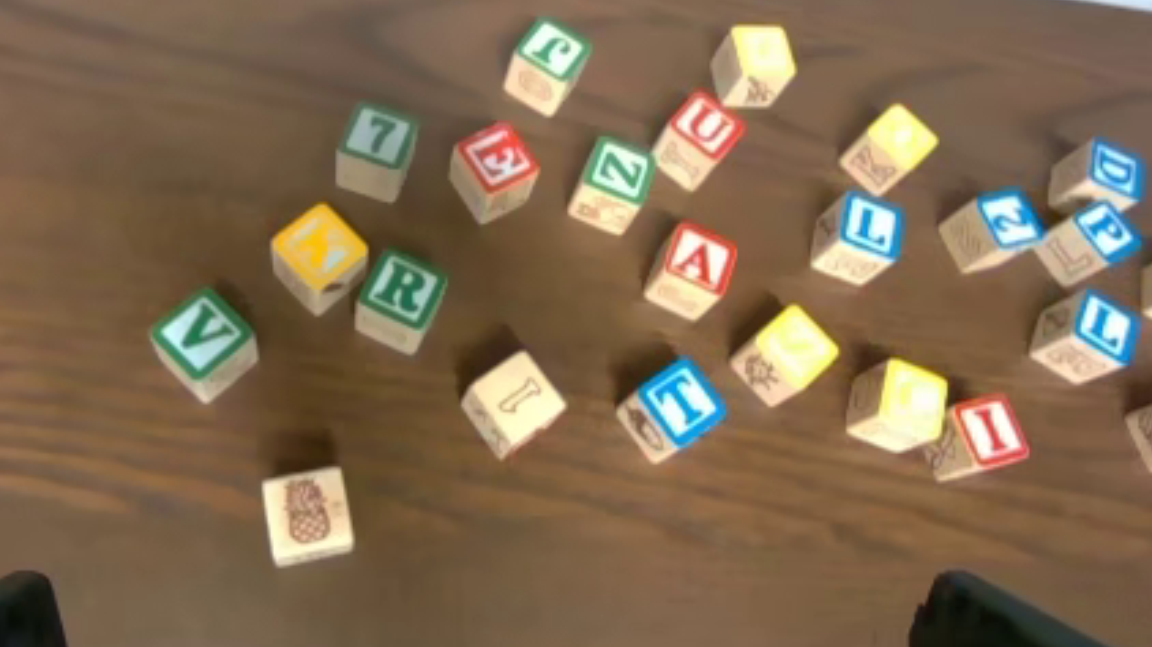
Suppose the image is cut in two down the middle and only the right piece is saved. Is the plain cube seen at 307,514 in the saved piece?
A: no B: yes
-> A
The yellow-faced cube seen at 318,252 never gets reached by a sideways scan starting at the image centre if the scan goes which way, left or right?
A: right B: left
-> A
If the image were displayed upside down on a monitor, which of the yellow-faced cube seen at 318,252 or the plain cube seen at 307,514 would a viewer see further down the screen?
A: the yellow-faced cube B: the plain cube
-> A
